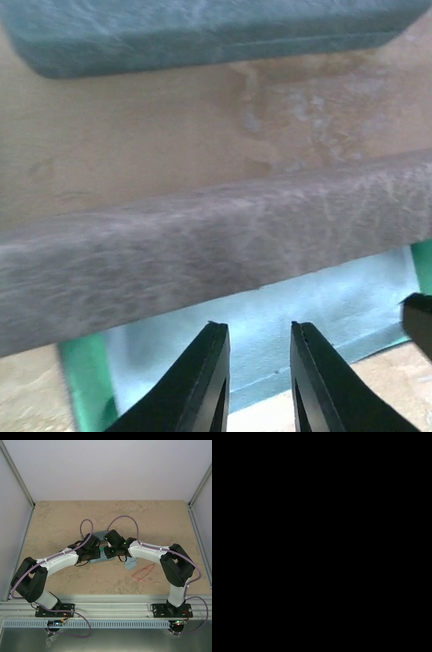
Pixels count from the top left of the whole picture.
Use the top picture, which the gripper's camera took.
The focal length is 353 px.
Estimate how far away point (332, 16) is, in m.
0.129
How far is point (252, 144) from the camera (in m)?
0.153
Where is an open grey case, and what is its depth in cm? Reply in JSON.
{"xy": [238, 238], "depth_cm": 6.3}
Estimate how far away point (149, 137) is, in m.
0.141
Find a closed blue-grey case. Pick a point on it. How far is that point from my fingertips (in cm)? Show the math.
Where the fingertips would meet: at (261, 341), depth ≈ 9.5 cm
Closed blue-grey case: at (210, 30), depth ≈ 11.7 cm
Ahead = object depth - fingertip depth = 11.7 - 9.5 = 2.2 cm
Right of the fingertips ≈ -1.6 cm
Down from the fingertips ≈ -9.6 cm
Distance = sqrt(ahead^2 + right^2 + down^2) = sqrt(2.2^2 + (-1.6)^2 + (-9.6)^2) = 10.0 cm
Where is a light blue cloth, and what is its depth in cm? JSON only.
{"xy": [309, 301], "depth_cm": 15.4}
